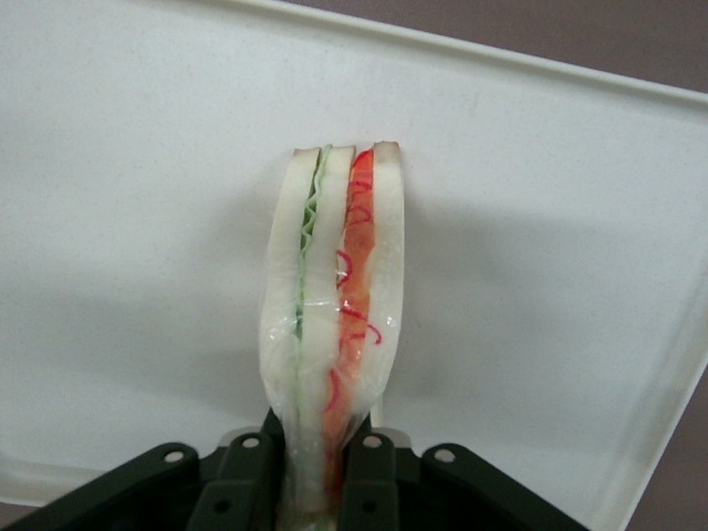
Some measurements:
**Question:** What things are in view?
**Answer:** A sandwich in clear wrapping, a black gripper, and a white tray on a brownish surface are in view.

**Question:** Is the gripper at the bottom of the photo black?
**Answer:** Yes, it is black.

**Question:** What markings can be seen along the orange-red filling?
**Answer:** It has thin, curly pinkish-red lines along it.

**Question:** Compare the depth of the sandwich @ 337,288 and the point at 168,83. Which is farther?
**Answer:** point at 168,83

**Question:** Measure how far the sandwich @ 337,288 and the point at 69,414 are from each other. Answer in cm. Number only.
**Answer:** 19.0

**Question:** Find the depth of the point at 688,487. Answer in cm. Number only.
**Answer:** 25.4

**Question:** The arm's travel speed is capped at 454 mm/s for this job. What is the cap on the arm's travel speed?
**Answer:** 454 mm/s

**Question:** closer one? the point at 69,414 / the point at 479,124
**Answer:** point at 479,124

